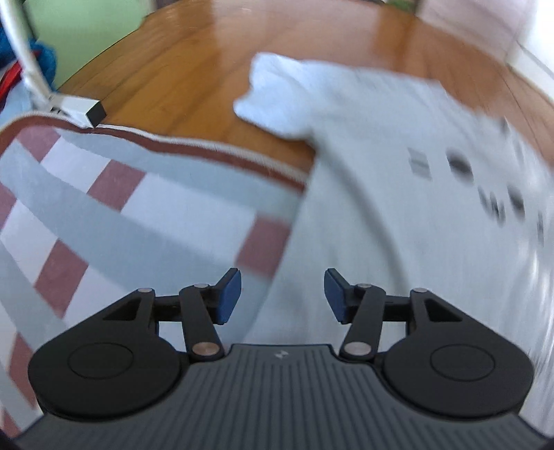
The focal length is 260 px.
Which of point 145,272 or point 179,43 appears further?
point 179,43

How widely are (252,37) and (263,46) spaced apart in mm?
60

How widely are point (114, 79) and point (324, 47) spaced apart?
0.459 metres

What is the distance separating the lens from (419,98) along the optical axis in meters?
0.374

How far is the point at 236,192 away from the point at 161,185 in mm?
93

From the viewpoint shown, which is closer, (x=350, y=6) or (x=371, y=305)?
(x=371, y=305)

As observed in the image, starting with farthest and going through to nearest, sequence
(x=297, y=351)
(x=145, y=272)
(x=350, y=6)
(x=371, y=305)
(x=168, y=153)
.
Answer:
(x=350, y=6)
(x=168, y=153)
(x=145, y=272)
(x=371, y=305)
(x=297, y=351)

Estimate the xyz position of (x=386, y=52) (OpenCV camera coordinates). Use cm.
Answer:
(24.9, -41.2, 48.8)

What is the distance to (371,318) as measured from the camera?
0.079 metres

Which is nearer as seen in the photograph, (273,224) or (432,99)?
(273,224)

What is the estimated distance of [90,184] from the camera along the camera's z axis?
0.880ft

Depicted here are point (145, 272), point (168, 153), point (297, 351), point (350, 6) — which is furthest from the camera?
point (350, 6)

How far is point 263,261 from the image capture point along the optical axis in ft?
0.789

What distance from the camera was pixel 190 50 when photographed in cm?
44.2

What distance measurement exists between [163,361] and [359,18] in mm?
922

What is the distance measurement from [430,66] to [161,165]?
0.649 metres

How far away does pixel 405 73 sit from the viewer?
1.457 feet

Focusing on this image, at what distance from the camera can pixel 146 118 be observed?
13.22 inches

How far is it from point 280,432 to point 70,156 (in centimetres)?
43.3

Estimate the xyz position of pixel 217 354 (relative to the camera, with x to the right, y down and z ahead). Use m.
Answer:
(-0.018, 0.036, 0.061)

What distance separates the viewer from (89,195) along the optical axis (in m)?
0.261

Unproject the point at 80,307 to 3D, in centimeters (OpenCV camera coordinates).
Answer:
(-22.2, 9.3, 20.4)

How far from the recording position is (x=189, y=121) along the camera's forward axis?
13.04 inches
